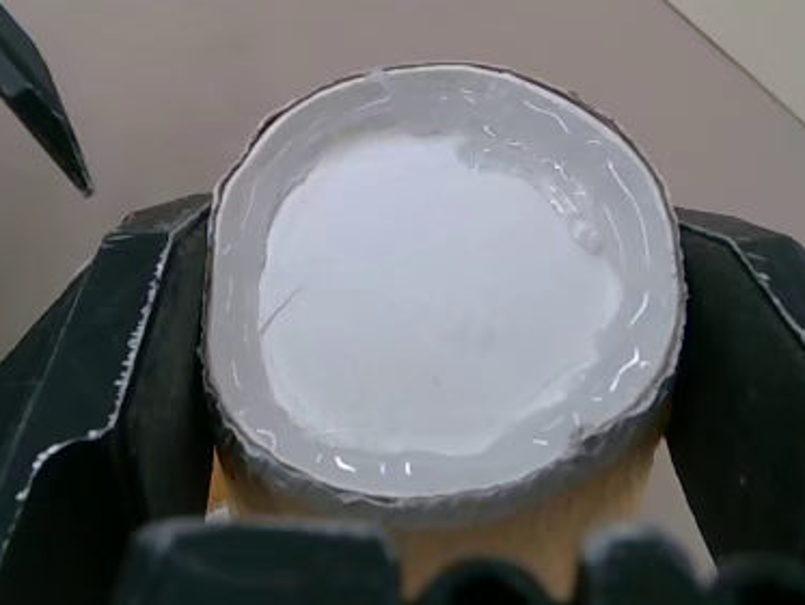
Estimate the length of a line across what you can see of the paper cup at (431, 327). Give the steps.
Real size ≈ 4.4 cm
Edge pixels: (206, 325), (680, 331)
Apparent size = √((680 − 206)² + (331 − 325)²) = 474 px
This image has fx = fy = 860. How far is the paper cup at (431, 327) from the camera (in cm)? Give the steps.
Distance from the camera = focal length × real size / apparent size = 860 × 4.4 / 474 = 8.0 cm
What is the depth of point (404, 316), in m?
0.08
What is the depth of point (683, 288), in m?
0.08
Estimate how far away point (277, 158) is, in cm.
9.5
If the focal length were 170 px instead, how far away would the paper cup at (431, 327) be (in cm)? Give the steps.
Distance from the camera = focal length × real size / apparent size = 170 × 4.4 / 474 = 1.6 cm
